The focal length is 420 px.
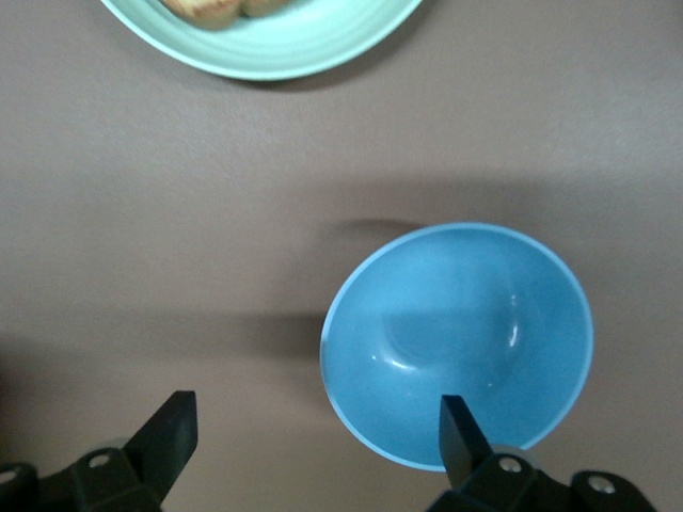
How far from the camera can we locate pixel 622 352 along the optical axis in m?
0.264

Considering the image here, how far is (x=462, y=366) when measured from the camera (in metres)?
0.260

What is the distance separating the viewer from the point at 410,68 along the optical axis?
0.741ft

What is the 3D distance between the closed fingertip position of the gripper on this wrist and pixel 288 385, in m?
0.110

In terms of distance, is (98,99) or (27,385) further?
(27,385)

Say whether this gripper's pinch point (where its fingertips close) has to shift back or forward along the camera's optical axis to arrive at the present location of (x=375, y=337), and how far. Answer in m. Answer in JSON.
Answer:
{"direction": "forward", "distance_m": 0.093}

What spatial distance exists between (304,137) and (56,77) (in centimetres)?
14.1

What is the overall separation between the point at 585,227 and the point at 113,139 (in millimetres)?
281

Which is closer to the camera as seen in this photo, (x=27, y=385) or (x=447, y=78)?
(x=447, y=78)

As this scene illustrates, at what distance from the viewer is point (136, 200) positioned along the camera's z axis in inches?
9.53

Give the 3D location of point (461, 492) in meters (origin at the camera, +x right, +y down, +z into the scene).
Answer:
(0.025, 0.050, 0.089)

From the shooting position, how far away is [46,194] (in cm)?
24.1

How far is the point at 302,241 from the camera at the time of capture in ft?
0.813

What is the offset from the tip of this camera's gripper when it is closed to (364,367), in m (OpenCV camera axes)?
(0.022, 0.002, 0.084)

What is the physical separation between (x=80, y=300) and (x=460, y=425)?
240mm

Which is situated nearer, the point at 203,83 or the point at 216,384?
the point at 203,83

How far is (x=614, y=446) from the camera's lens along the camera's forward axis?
27.9cm

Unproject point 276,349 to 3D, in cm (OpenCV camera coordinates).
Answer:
(-4.3, 5.7, 26.4)

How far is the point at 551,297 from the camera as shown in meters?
0.218

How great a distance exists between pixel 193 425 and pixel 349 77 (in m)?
0.187

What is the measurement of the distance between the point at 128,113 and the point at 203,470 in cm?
23.6

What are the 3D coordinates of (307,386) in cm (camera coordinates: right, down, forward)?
(-2.4, 8.2, 27.0)

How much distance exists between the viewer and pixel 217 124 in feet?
0.762

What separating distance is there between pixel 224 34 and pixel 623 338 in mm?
298

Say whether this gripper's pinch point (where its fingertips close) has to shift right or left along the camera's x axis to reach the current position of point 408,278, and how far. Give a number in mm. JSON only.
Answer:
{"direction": "right", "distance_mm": 48}
